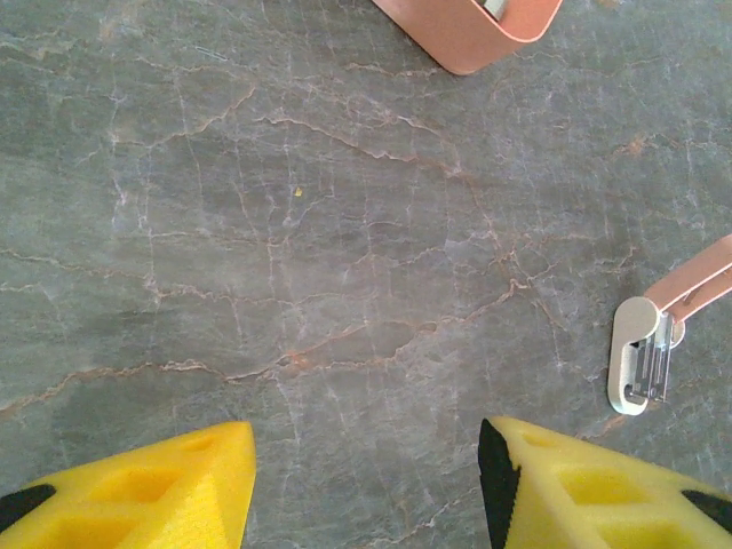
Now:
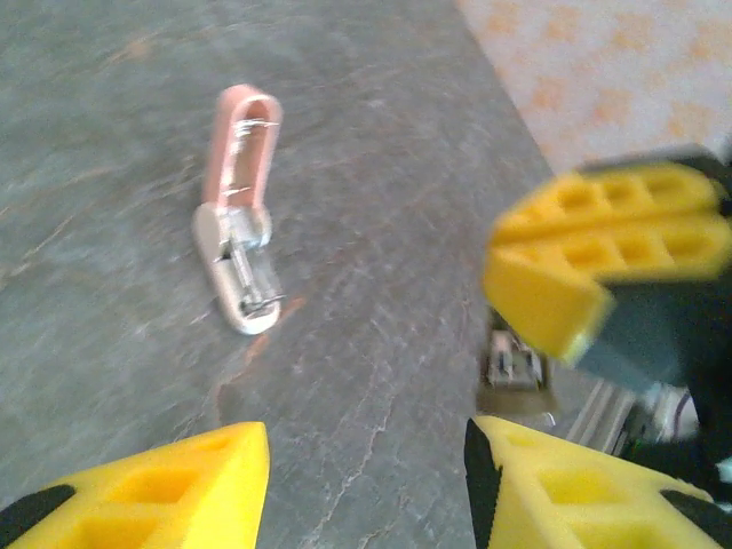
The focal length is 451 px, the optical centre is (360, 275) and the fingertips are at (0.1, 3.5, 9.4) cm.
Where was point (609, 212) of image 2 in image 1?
out of view
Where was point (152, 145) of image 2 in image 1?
[616, 229]
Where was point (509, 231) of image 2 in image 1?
out of view
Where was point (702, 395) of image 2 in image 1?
out of view
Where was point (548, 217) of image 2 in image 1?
out of view
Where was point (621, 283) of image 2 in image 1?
out of view
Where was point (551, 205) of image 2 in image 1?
out of view
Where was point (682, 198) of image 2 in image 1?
out of view
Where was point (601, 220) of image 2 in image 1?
out of view
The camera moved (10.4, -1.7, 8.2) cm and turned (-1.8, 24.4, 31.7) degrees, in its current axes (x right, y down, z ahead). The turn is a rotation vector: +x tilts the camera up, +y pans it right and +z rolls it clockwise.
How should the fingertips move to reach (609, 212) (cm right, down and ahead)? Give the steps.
Match in image 1: out of view, so can't triangulate
Estimated depth ~ 13.5 cm
Right of the camera = (x - centre x) * depth / focal length = (609 - 360) * 13.5 / 451 = 7.5 cm
Down from the camera = (y - centre y) * depth / focal length = (212 - 275) * 13.5 / 451 = -1.9 cm
Offset = (right, down, depth) - fingertips = (7.5, -1.9, 13.5) - (0.1, 3.5, 9.4) = (7.4, -5.4, 4.1) cm
Between the fingers? no
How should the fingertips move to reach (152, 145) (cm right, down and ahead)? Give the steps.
Match in image 1: (616, 229)
Lens distortion: small
Without the rotation = (616, 229) rotated by (1.8, -24.4, -31.7) degrees = (353, 156)
Parallax in x = 353 - 152 = 201 px
Pixels from centre = 353 - 360 = -7 px
Depth = (focal length * move right - pixels from centre * move ahead) / parallax = (451 * 10.4 - (-7) * 8.2) / 201 = (4690.4 - (-57.4)) / 201 = 4747.8 / 201 = 23.6 cm
Right of the camera = (x - centre x) * depth / focal length = (152 - 360) * 23.6 / 451 = -10.9 cm
Down from the camera = (y - centre y) * depth / focal length = (145 - 275) * 23.6 / 451 = -6.8 cm
Offset = (right, down, depth) - fingertips = (-10.9, -6.8, 23.6) - (0.1, 3.5, 9.4) = (-11.0, -10.3, 14.2) cm
Between the fingers? no
